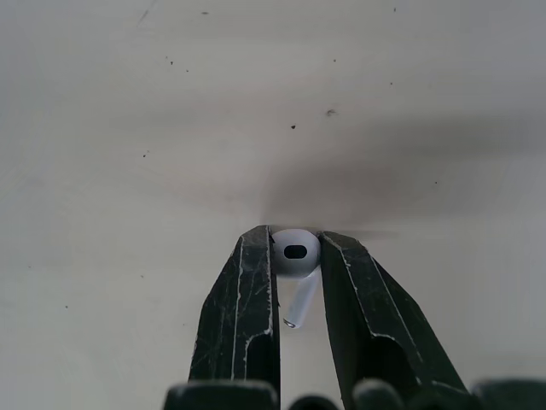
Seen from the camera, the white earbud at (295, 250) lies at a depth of 9.3cm.
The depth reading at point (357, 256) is 7.8cm.
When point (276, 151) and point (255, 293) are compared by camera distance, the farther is point (276, 151).
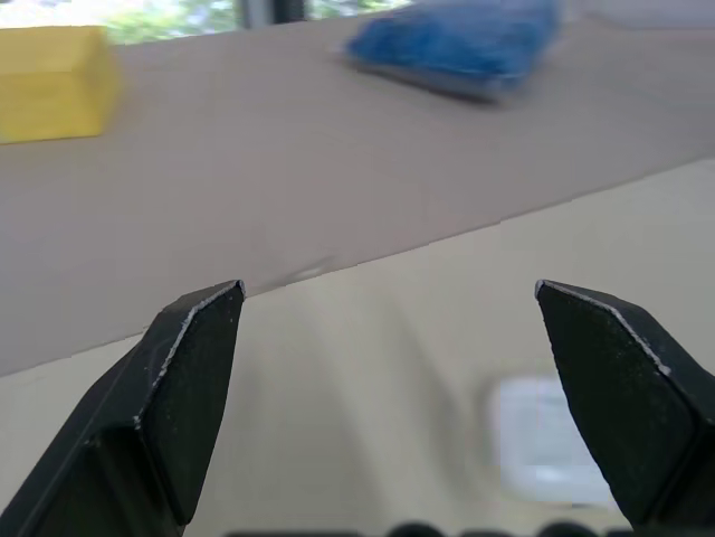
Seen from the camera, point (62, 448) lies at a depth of 5.5cm.
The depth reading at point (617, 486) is 7.4cm.
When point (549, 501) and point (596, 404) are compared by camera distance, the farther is point (549, 501).
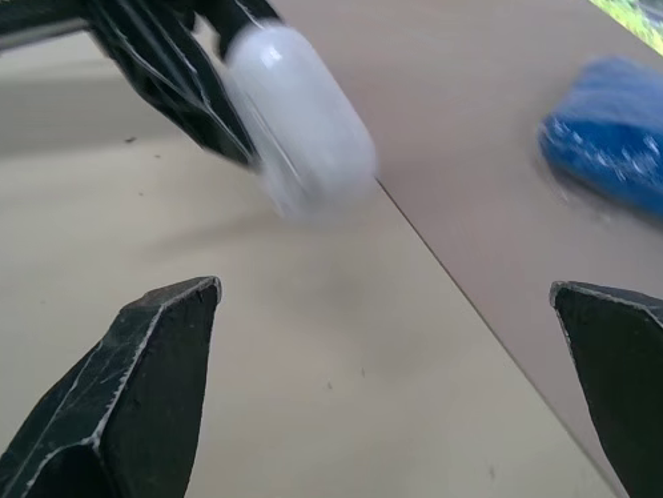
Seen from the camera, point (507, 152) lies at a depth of 34.1cm.
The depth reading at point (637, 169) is 30.0cm.
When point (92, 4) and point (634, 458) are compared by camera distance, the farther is point (92, 4).
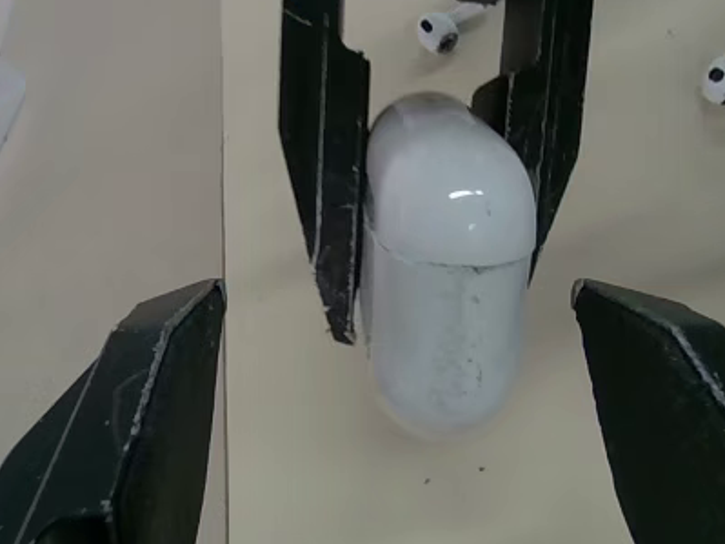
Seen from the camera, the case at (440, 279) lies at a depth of 9.9cm.
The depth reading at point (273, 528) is 21.7cm.
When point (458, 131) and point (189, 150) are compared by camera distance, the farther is point (189, 150).
